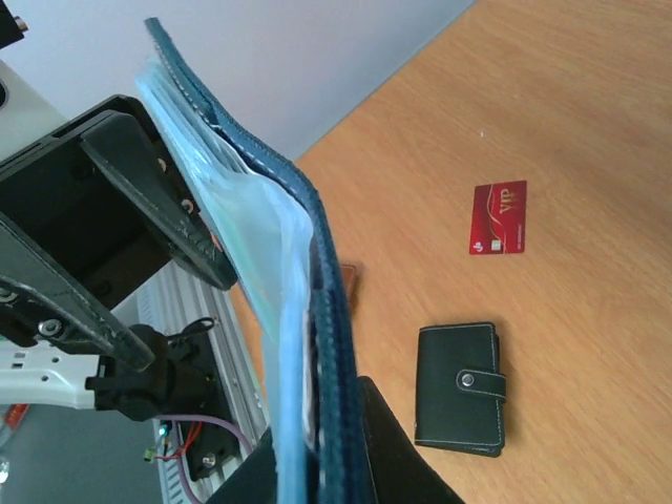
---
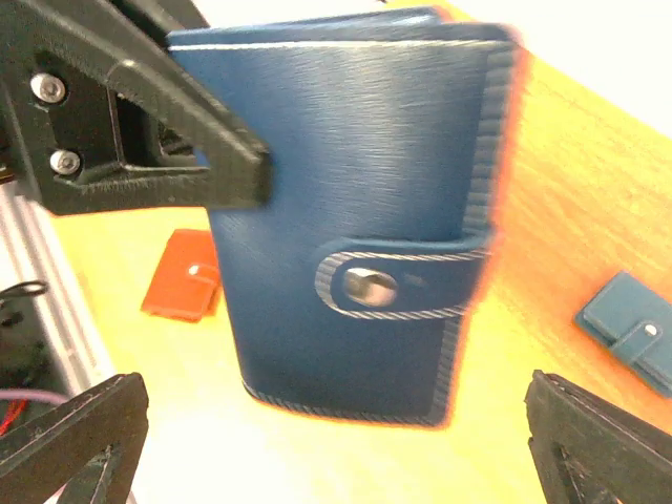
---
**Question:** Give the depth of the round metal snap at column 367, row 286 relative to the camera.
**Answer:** ~9 centimetres

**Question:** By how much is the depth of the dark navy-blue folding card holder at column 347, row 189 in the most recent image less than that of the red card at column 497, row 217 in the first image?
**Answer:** 34 centimetres

